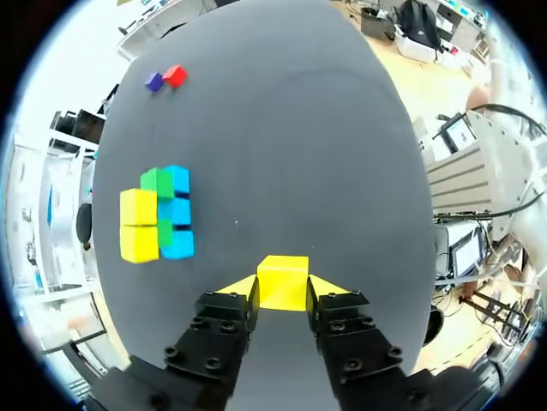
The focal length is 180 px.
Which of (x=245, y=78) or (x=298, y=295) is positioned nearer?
(x=298, y=295)

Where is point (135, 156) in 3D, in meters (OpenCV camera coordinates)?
(-0.252, -0.090, 0.250)

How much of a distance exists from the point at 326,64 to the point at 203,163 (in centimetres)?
21.4

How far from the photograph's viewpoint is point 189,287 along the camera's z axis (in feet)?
0.67

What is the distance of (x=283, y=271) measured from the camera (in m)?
0.11

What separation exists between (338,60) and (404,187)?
196mm

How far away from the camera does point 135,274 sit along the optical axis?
0.23m

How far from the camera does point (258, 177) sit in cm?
19.2

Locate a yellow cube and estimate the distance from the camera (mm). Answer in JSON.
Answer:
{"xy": [283, 274], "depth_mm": 106}

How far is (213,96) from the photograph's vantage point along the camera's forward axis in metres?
0.22

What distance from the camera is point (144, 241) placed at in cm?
13.1

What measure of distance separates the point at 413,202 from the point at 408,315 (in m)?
0.14

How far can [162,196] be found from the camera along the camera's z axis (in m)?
0.16

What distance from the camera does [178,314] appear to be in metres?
0.21

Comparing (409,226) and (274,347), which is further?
(274,347)

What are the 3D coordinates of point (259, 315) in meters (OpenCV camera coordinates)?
(-0.018, 0.126, 0.180)

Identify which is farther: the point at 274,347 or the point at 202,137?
the point at 202,137

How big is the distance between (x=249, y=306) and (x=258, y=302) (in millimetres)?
25
